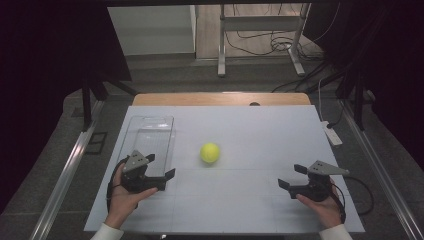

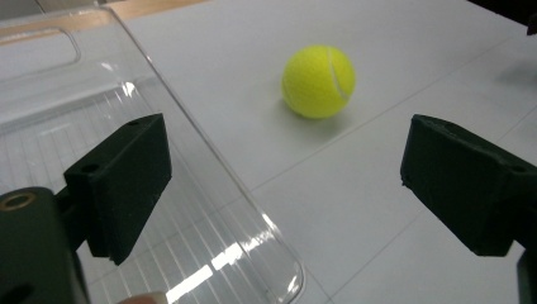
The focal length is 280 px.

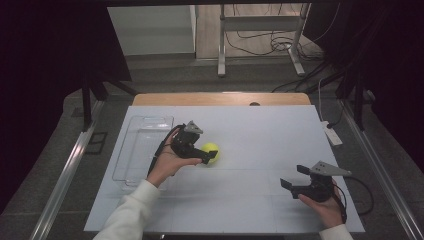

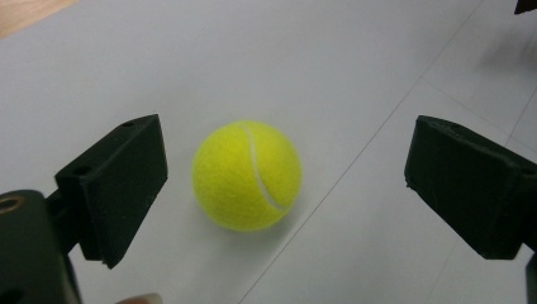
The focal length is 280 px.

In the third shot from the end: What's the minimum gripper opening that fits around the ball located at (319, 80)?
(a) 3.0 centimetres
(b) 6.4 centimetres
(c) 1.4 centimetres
(b)
